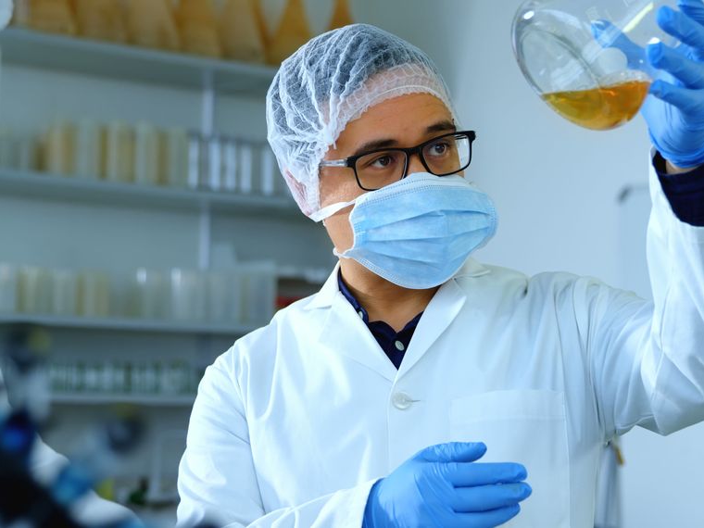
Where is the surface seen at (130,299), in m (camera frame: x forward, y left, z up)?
(3.53, 0.76, -0.12)

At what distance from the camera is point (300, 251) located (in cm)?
411

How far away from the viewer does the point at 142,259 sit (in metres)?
3.76

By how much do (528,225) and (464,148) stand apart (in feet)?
6.82

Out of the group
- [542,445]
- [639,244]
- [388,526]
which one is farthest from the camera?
[639,244]

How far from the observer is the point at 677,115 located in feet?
3.00

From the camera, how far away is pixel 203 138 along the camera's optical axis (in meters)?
3.62

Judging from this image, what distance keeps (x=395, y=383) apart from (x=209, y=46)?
8.71 ft

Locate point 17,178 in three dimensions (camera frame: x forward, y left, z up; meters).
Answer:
(3.28, 1.06, 0.27)

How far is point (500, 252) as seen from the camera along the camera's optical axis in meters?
3.53

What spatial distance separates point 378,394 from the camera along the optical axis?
4.14ft

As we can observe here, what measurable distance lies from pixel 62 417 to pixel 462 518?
0.65 m

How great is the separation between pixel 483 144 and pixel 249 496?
2.50m

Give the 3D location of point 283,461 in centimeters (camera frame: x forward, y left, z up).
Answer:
(125, 8, -24)

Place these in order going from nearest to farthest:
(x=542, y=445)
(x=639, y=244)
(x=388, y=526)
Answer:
(x=388, y=526) < (x=542, y=445) < (x=639, y=244)

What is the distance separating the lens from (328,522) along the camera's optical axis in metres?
1.03

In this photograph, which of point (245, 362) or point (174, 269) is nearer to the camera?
point (245, 362)

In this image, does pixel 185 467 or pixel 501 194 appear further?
pixel 501 194

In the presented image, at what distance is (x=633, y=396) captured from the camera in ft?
3.88

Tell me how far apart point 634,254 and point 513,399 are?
6.61ft

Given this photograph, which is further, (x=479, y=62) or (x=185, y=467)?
(x=479, y=62)

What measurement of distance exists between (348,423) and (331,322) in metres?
0.16

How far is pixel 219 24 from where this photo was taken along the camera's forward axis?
12.4 ft
